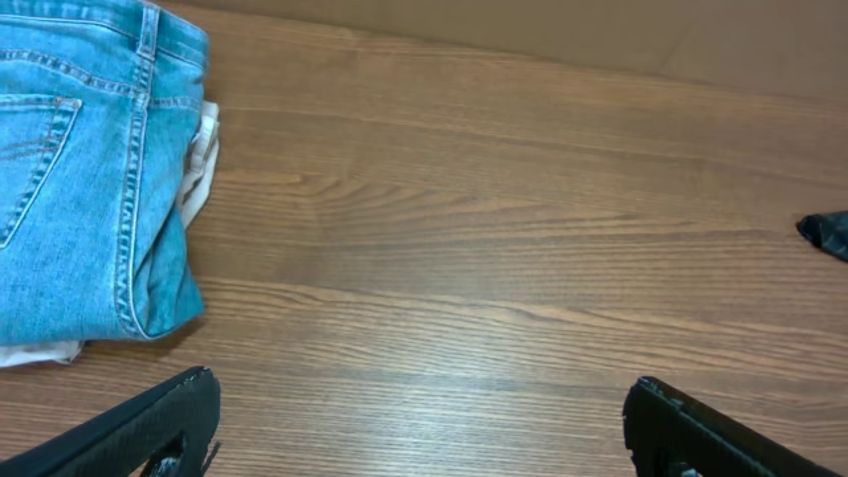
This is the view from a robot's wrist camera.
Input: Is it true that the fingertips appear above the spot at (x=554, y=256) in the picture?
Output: No.
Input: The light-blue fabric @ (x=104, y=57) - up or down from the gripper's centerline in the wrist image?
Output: Up.
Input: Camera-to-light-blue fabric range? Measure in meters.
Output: About 0.343 m.
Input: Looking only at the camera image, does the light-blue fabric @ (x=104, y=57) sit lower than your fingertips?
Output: No.
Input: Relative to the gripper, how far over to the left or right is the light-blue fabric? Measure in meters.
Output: Left: 0.259 m.
